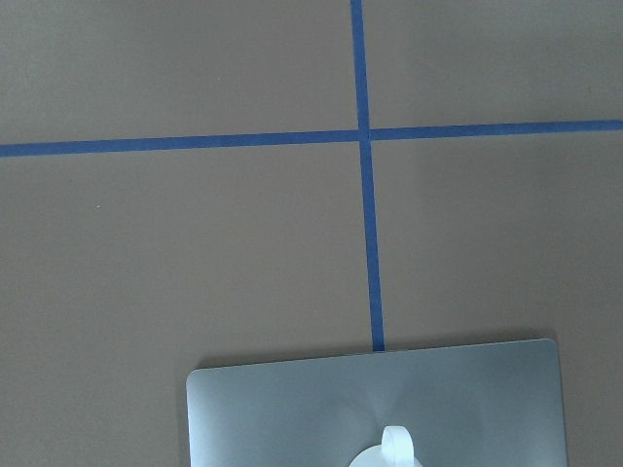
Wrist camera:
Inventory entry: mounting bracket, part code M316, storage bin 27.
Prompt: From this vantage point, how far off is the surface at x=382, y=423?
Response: 36.7 centimetres.

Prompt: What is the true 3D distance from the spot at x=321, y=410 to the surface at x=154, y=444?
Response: 13.8 centimetres.

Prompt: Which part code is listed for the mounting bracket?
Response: M316

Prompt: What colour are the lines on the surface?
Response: Blue

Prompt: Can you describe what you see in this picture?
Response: A greyish-brown surface is marked with two crossing blue lines, and a flat silvery-grey panel with rounded corners and a white fitting on it sits at the bottom edge.

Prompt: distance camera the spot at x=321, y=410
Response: 36.4 centimetres.

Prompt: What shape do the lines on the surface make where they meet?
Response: A cross

